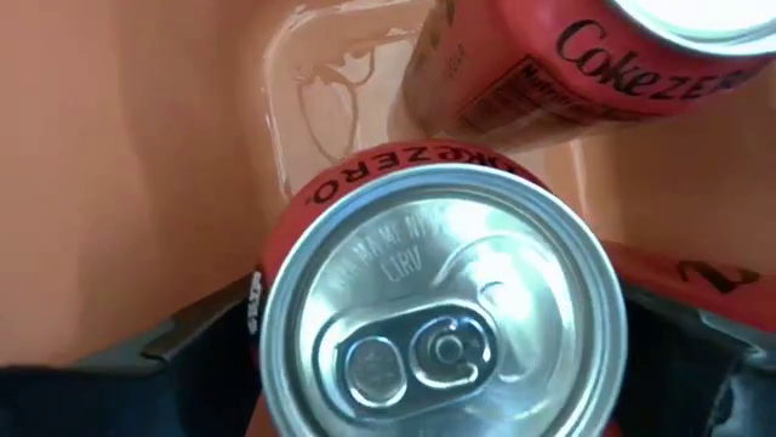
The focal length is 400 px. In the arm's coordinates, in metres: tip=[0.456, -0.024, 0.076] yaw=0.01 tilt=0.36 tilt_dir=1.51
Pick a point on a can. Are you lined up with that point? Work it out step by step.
Can: pixel (445, 331)
Where the gripper would land: (427, 287)
Gap right in the image ≈ -0.001 m
Gap up in the image ≈ 0.000 m
Image right, in the arm's axes = (cos(yaw), sin(yaw)) = (cos(0.01), sin(0.01)) = (1.000, 0.010)
Image up, in the arm's axes = (-sin(yaw), cos(yaw)) = (-0.010, 1.000)
Move = gap right × image right + gap up × image up = -0.001 × (1.000, 0.010) + 0.000 × (-0.010, 1.000) = (-0.001, 0.000) m
Target = tip + move = (0.456, -0.024) + (-0.001, 0.000) = (0.455, -0.024) m
Distance to move = √((-0.001)² + 0.000²) = 0.001 m
Lined up (within 0.02 m)? 0.001 < 0.02, so yes
